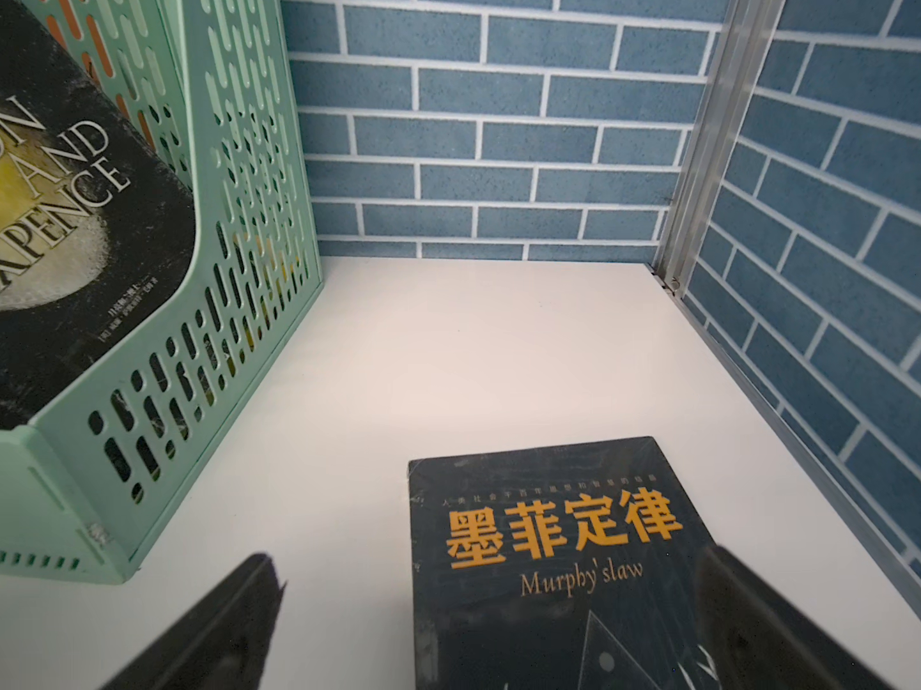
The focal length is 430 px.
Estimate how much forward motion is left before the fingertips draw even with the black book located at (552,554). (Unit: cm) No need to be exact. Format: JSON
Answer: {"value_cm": 8}
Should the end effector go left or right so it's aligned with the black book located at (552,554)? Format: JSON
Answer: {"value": "right"}
